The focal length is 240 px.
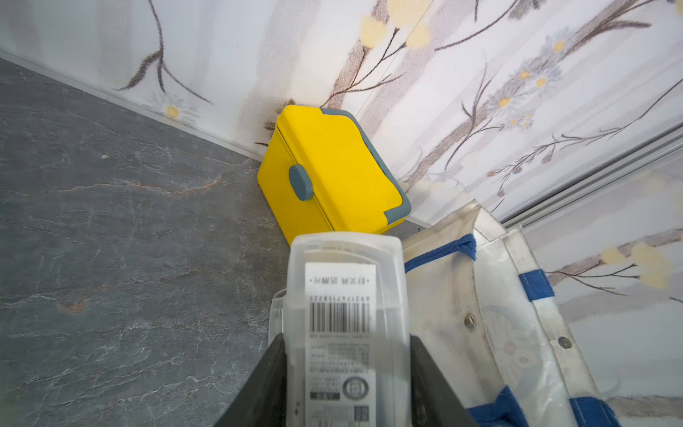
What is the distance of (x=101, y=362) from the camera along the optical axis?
22.7cm

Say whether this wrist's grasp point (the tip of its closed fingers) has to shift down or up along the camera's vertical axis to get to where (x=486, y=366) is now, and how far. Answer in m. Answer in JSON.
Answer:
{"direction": "down", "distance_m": 0.071}

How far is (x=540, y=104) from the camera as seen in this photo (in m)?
0.46

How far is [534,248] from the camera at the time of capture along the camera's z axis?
0.67 metres

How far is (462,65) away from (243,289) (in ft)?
1.56

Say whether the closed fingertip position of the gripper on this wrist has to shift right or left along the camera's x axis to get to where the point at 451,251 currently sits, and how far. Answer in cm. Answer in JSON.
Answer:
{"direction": "right", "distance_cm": 11.8}

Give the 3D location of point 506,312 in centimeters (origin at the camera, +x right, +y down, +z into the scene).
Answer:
(23.2, 13.9, 34.9)

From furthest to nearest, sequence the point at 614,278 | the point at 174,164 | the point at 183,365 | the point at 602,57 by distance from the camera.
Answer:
1. the point at 614,278
2. the point at 602,57
3. the point at 174,164
4. the point at 183,365

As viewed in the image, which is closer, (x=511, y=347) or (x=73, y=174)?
(x=73, y=174)

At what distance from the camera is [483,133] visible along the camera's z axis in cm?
50.3

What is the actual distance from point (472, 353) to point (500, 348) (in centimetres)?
19.1

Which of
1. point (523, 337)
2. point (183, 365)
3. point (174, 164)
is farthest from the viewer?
point (174, 164)

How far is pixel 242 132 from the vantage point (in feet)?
1.47

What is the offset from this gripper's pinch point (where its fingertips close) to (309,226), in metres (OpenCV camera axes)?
(-0.053, -0.030, 0.242)

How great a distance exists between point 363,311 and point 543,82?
553 millimetres

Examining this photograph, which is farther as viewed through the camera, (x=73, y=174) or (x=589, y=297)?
(x=589, y=297)

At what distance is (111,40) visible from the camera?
332 millimetres

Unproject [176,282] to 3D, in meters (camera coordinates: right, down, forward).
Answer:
(-0.208, 0.081, 0.290)

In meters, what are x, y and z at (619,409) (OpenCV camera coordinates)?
(0.540, 0.370, 0.473)

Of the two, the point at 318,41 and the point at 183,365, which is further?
the point at 318,41

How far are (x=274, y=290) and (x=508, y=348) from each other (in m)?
0.34

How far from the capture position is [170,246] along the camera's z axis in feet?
1.00

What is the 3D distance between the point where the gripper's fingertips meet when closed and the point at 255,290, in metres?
0.28

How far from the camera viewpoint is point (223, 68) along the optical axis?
372 mm

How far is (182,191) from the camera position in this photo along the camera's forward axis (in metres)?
0.34

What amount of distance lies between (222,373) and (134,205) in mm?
224

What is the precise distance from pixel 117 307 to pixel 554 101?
2.396 ft
